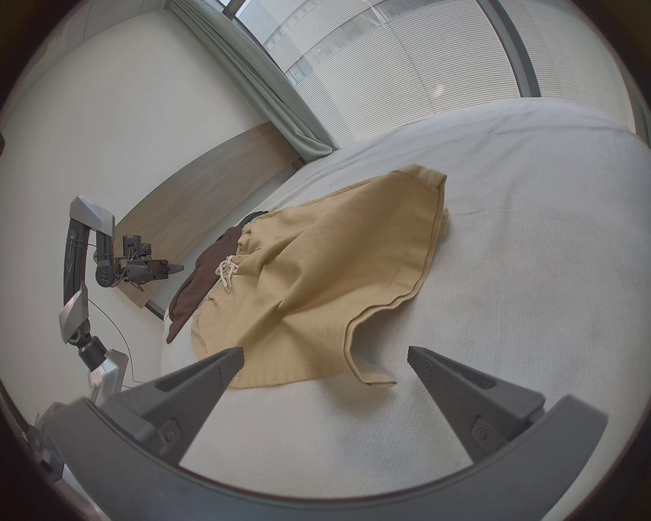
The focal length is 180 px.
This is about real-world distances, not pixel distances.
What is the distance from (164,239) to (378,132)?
146.8cm

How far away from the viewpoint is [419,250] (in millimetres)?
136

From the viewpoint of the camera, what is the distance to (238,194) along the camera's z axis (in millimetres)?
998

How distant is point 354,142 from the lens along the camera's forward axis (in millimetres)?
1160

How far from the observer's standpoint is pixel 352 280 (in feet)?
0.51

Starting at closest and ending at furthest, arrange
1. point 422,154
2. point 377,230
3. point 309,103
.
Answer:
point 377,230 → point 422,154 → point 309,103

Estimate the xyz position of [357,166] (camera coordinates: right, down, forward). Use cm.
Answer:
(10.3, -29.6, 50.7)

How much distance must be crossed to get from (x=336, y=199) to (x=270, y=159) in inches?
42.84

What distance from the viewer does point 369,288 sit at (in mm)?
142

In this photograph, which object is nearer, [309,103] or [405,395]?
[405,395]

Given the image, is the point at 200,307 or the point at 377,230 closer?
the point at 377,230

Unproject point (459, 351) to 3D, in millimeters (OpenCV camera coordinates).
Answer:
(83, 56, 84)

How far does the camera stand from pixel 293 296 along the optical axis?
0.568 feet

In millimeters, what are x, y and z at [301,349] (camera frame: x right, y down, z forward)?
(-21, 81, 149)

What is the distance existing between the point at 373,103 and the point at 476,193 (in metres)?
1.20

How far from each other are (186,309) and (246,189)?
0.87m

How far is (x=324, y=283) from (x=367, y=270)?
1.66 inches

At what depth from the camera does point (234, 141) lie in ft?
3.13

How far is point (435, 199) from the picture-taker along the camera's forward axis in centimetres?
12.3

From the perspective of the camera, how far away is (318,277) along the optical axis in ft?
0.54

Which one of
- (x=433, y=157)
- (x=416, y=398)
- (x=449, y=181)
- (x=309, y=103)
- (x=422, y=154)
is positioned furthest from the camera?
(x=309, y=103)

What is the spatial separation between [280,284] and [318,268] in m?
0.07
